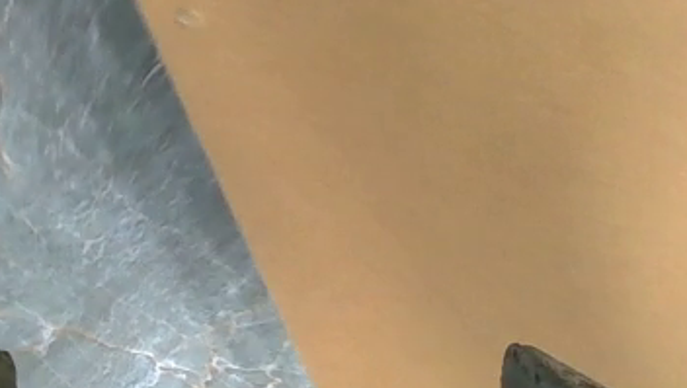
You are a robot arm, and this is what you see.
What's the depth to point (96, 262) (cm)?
About 25.0 cm.
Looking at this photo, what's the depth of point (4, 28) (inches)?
9.2 in, roughly.
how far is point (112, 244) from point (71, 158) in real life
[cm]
About 2.8 cm.
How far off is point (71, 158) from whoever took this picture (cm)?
It's roughly 24.3 cm from the lens.
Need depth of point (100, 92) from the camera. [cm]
That's 24.1 cm.
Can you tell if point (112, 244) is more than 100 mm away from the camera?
Yep
